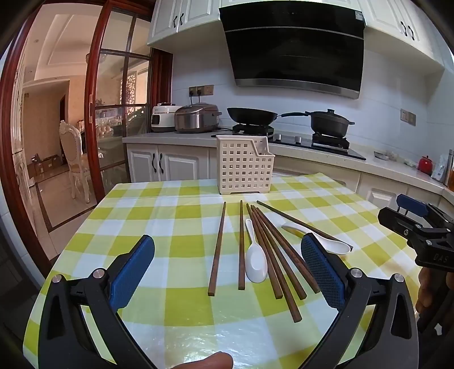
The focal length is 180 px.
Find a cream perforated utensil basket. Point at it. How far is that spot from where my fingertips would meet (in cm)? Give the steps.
Where the fingertips would meet: at (228, 233), depth ~ 13.1 cm
Cream perforated utensil basket: at (245, 158), depth ~ 43.5 cm
Forward = object depth - fingertip depth = 43.5 - 13.1 = 30.4 cm
Right of the fingertips ~ 4.2 cm
Down from the fingertips ~ -10.9 cm
Distance = sqrt(forward**2 + right**2 + down**2) = sqrt(30.4**2 + 4.2**2 + (-10.9)**2) = 32.6 cm
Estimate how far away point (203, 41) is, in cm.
108.1
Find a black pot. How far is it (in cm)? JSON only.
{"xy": [328, 123], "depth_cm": 75.0}
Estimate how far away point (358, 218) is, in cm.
34.9
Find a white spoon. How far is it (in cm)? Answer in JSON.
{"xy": [256, 264], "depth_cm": 22.0}
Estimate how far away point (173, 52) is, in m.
1.29
